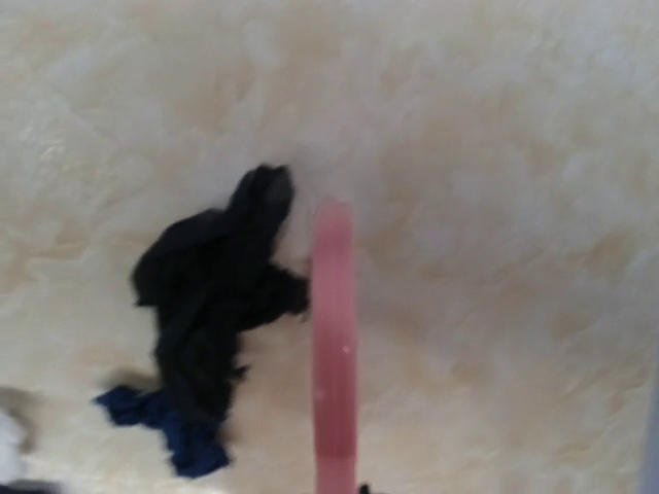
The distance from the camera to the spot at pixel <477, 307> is 27.3 centimetres.
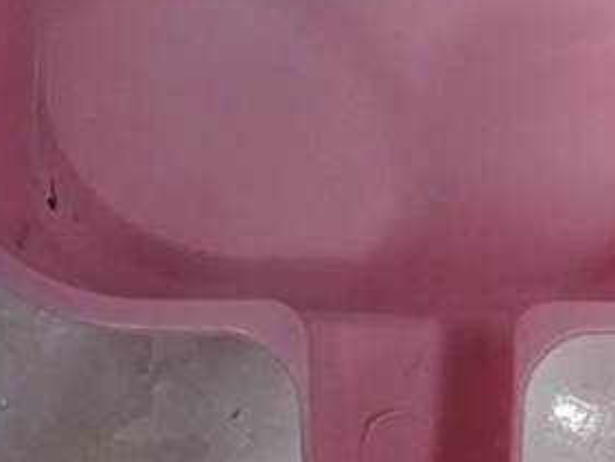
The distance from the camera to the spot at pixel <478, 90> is 12.4 centimetres.
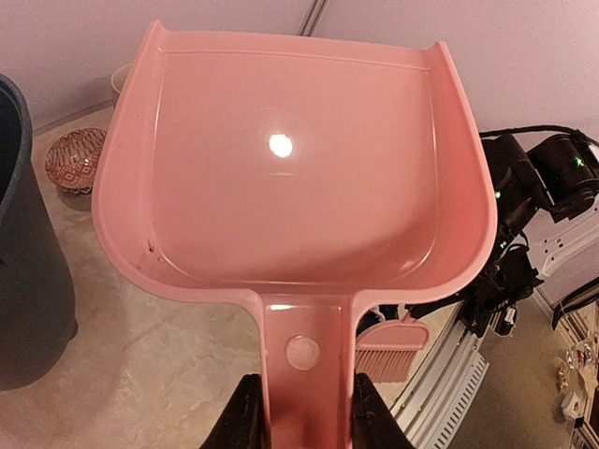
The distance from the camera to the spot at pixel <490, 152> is 27.4 centimetres.
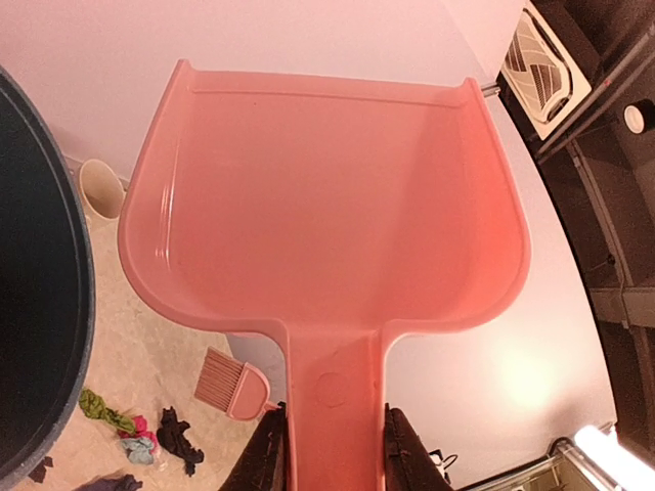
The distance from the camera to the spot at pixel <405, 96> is 15.4 centimetres.
